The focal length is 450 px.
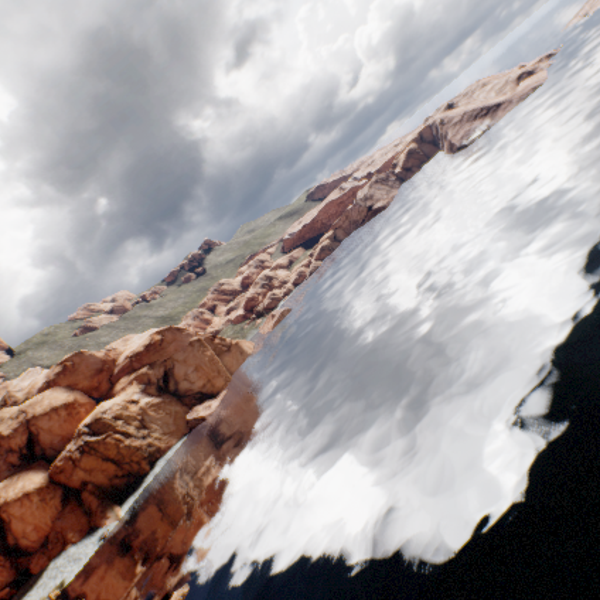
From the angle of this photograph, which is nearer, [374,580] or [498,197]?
[374,580]

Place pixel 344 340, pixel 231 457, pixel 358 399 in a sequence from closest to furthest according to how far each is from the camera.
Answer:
1. pixel 358 399
2. pixel 231 457
3. pixel 344 340

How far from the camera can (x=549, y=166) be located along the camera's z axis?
66615 millimetres

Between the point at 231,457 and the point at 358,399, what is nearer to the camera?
the point at 358,399

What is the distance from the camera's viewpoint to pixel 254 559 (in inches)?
1668

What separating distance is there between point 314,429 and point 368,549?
21780mm

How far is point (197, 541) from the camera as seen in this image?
53624 millimetres

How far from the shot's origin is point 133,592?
55.3 meters

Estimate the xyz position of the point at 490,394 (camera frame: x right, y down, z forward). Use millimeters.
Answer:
(15465, 7630, 36146)

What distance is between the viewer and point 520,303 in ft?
142

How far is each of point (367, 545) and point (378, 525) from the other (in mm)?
1592

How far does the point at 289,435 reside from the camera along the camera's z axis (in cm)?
5833

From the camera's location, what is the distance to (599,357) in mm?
30856

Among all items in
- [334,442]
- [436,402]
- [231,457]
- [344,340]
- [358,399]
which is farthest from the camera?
[344,340]

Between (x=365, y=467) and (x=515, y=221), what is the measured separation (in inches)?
1552

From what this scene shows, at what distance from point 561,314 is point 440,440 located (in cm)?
1484

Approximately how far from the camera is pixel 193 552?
52.3 metres

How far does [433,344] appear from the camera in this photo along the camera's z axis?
162 ft

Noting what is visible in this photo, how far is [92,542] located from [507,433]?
253 feet

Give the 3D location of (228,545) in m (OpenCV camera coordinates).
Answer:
(-7.25, 25.29, 47.71)

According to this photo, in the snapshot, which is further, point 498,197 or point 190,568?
point 498,197

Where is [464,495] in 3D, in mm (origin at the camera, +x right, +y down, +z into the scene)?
(11095, 13133, 30158)

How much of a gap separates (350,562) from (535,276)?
31901 mm
